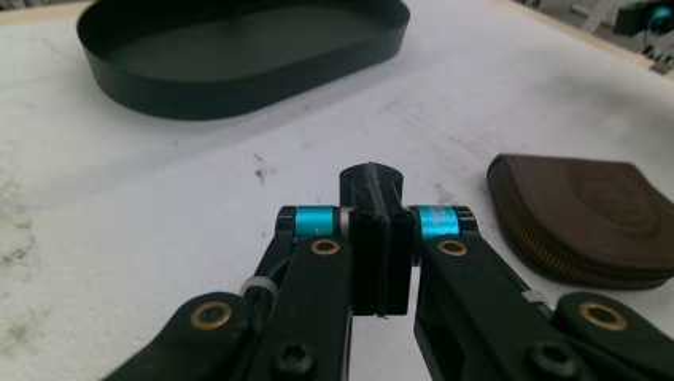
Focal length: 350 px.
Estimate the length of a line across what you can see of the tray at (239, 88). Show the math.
Real span ≈ 23.0 cm
Edge pixels: (88, 60), (383, 60)
Span in pixels = 383 - 88 = 295 px
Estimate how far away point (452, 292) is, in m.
0.06
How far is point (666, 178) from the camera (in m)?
0.28
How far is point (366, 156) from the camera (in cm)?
23.6
